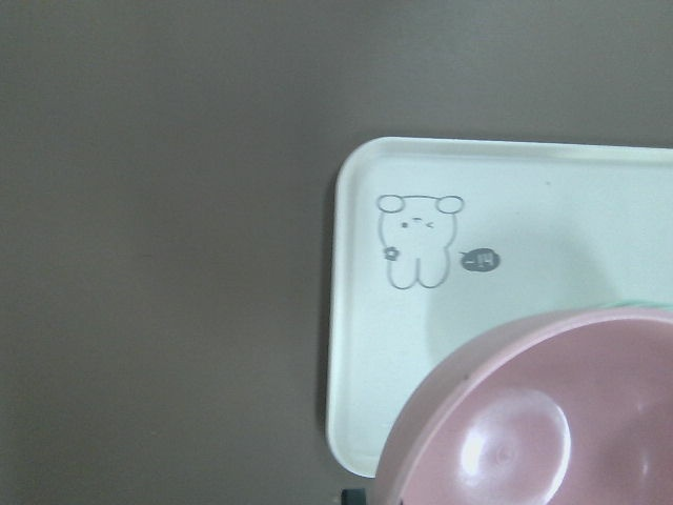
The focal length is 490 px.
1. How far off is pixel column 485, row 58 from whoever took this picture? (Unit: m) No need to be exact.
0.33
2. Give me the range from the camera to pixel column 511, row 86. (Unit: m) No need to be exact.
0.33
3. I want to know how far pixel column 425, row 80 is from the camera. (Unit: m) No need to be exact.
0.32
4. From where this photo was taken, how far away is pixel column 202, row 254? (Unit: m) No need to be exact.
0.31
5. Is pixel column 39, row 470 less than 0.43 meters away from where the picture was taken? True or false?
True
6. From this vantage point, how far off is pixel column 165, row 147? (Unit: m) No need to be exact.
0.30
